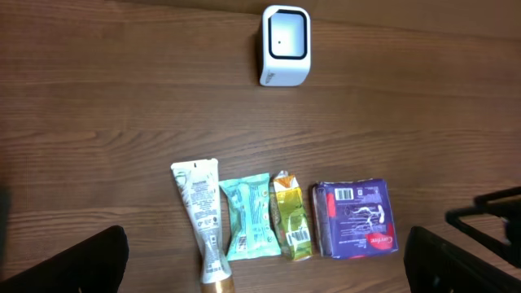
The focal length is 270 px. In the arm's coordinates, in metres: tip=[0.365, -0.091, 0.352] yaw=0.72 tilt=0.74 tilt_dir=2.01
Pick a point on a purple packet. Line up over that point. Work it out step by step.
Purple packet: pixel (353, 214)
Where the gripper would land: (208, 221)
Gap right in the picture ≈ 0.231 m
Gap up in the picture ≈ 0.012 m
Picture right, in the arm's axes = (cos(yaw), sin(yaw)) = (cos(0.72), sin(0.72)) = (0.752, 0.659)
Picture up, in the arm's axes = (-sin(yaw), cos(yaw)) = (-0.659, 0.752)
Move = gap right × picture right + gap up × picture up = 0.231 × (0.752, 0.659) + 0.012 × (-0.659, 0.752) = (0.166, 0.161) m
Target = tip + move = (0.365, -0.091) + (0.166, 0.161) = (0.531, 0.070) m
Distance to move = √(0.166² + 0.161²) = 0.231 m
Lined up before the move (within 0.02 m)? 0.231 ≥ 0.02, so no
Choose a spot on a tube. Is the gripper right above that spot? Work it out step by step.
Tube: pixel (196, 173)
Where the gripper would land: (208, 221)
Gap right in the picture ≈ -0.022 m
Gap up in the picture ≈ 0.074 m
Picture right, in the arm's axes = (cos(yaw), sin(yaw)) = (cos(0.72), sin(0.72)) = (0.752, 0.659)
Picture up, in the arm's axes = (-sin(yaw), cos(yaw)) = (-0.659, 0.752)
Move = gap right × picture right + gap up × picture up = -0.022 × (0.752, 0.659) + 0.074 × (-0.659, 0.752) = (-0.065, 0.041) m
Target = tip + move = (0.365, -0.091) + (-0.065, 0.041) = (0.300, -0.050) m
Distance to move = √((-0.065)² + 0.041²) = 0.077 m
Lined up (within 0.02 m)? 0.077 ≥ 0.02, so no
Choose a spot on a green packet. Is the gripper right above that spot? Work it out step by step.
Green packet: pixel (254, 243)
Where the gripper would land: (208, 221)
Gap right in the picture ≈ 0.075 m
Gap up in the picture ≈ -0.034 m
Picture right, in the arm's axes = (cos(yaw), sin(yaw)) = (cos(0.72), sin(0.72)) = (0.752, 0.659)
Picture up, in the arm's axes = (-sin(yaw), cos(yaw)) = (-0.659, 0.752)
Move = gap right × picture right + gap up × picture up = 0.075 × (0.752, 0.659) + (-0.034) × (-0.659, 0.752) = (0.079, 0.024) m
Target = tip + move = (0.365, -0.091) + (0.079, 0.024) = (0.444, -0.067) m
Distance to move = √(0.079² + 0.024²) = 0.083 m
Lined up (within 0.02 m)? 0.083 ≥ 0.02, so no
